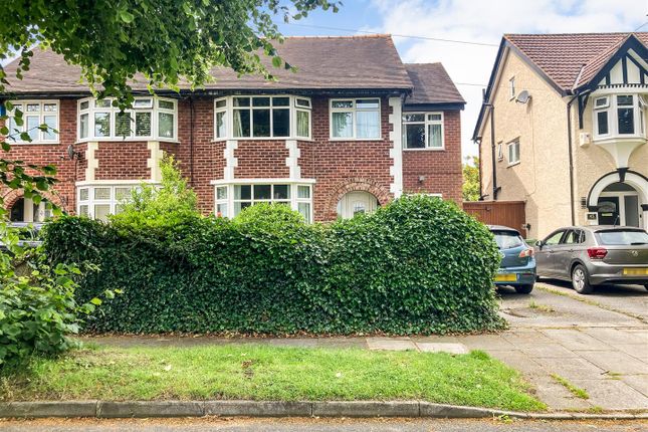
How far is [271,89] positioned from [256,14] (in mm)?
9315

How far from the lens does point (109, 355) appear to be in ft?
17.5

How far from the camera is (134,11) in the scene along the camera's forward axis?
4.27m

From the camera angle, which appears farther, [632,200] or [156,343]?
[632,200]

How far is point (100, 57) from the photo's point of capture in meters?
5.08

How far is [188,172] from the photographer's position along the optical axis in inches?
587

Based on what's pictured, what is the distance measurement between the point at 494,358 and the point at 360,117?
35.3 ft

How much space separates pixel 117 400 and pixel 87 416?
0.91 ft

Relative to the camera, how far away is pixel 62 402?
13.7ft

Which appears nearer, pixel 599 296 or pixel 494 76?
pixel 599 296

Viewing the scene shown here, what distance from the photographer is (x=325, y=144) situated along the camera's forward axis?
15000mm

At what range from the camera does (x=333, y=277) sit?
6887mm

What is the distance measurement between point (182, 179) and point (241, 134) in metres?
2.39

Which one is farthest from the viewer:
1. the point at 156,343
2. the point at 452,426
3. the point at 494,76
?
the point at 494,76

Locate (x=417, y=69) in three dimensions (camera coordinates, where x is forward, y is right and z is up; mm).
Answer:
(20203, 4130, 6461)

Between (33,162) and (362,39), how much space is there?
41.5 feet

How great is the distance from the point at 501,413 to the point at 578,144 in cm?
1463

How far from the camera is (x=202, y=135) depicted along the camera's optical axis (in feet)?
49.1

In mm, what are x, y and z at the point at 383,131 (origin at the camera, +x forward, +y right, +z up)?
(15016, 1947, 2789)

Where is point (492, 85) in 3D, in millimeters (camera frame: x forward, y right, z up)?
(23922, 8834, 6810)

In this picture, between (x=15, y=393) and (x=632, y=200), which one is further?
(x=632, y=200)

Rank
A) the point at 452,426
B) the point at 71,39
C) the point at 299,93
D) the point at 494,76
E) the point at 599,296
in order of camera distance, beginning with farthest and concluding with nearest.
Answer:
the point at 494,76
the point at 299,93
the point at 599,296
the point at 71,39
the point at 452,426

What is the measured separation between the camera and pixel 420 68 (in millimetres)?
20328
